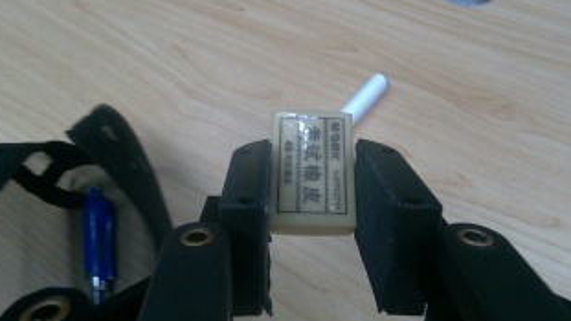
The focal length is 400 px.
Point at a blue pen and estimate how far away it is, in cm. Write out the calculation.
Pixel: (100, 241)
Edge pixels: (83, 245), (112, 245)
Size in pixels = 112 - 83 = 29 px
Real size ≈ 1.6 cm
Distance = focal length × real size / size in pixels = 400 × 1.6 / 29 = 22.1 cm
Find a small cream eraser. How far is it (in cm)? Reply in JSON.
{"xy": [313, 175], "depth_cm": 10.9}
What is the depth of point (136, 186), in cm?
17.0
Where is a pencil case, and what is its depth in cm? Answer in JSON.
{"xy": [22, 213], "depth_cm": 24.0}
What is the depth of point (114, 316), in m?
0.066
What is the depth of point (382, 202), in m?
0.081
